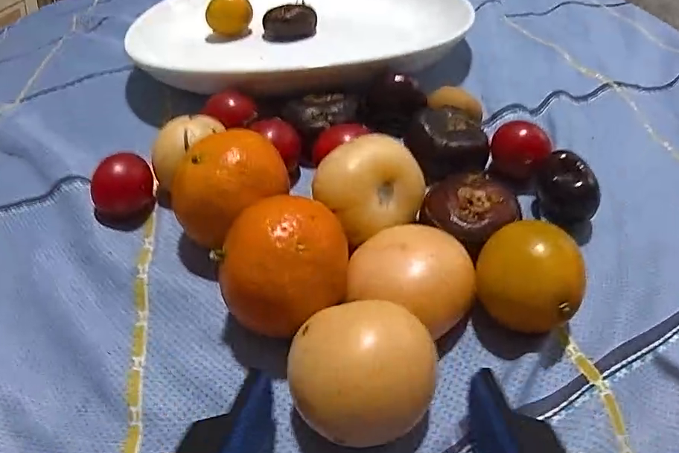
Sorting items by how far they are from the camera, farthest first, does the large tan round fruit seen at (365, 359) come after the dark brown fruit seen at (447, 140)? Yes
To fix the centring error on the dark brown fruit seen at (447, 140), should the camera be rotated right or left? Right
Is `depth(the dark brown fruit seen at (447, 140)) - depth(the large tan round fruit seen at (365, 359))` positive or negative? Positive
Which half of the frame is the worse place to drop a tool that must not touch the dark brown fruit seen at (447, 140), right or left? Right
